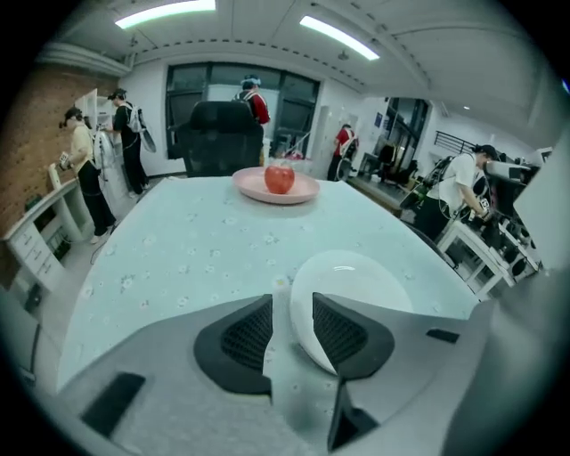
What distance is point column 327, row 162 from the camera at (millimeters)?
3075
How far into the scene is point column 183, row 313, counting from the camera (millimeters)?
105
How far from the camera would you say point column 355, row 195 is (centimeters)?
46.6
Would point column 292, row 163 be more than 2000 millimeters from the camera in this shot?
Yep
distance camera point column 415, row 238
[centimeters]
30.0
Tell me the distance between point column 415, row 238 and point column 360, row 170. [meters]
4.699
